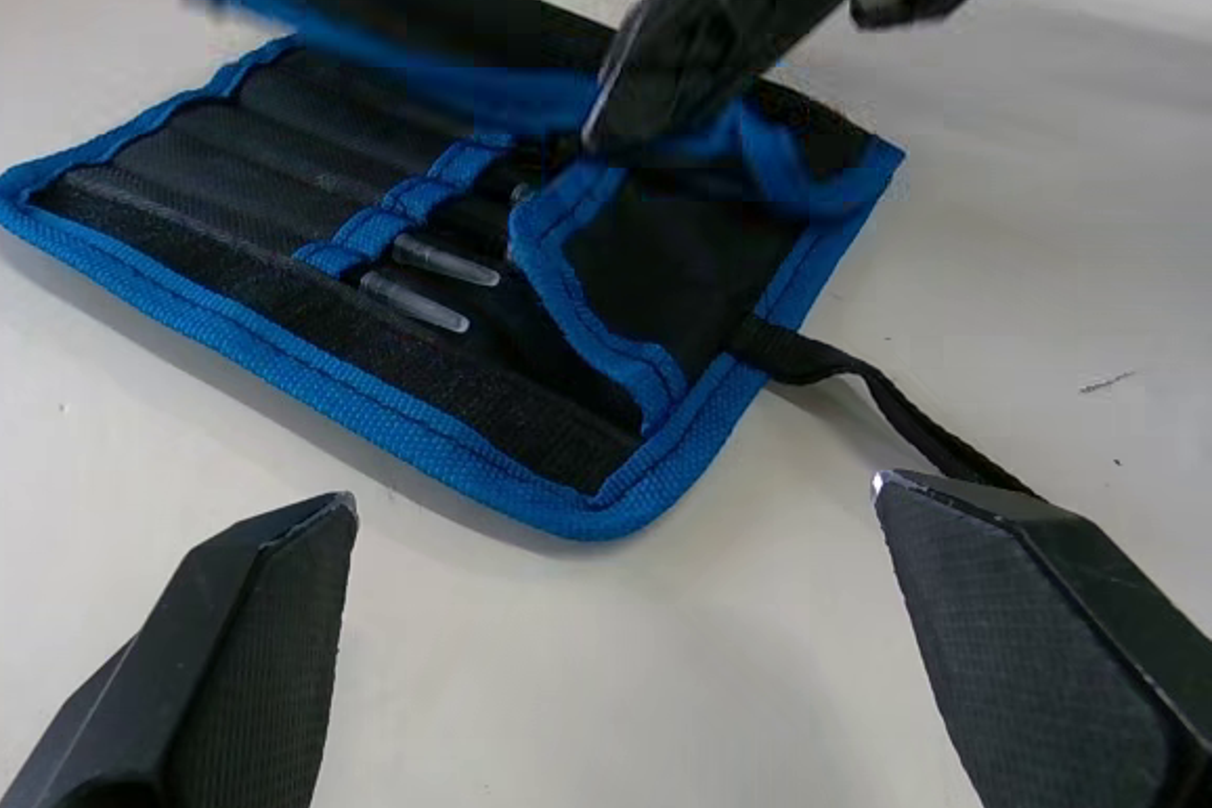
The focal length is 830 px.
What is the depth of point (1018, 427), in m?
0.16
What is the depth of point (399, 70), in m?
0.22
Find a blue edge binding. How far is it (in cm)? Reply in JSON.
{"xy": [688, 420], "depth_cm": 15.5}
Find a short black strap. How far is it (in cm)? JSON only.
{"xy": [799, 362], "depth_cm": 16.3}
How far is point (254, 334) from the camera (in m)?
0.16
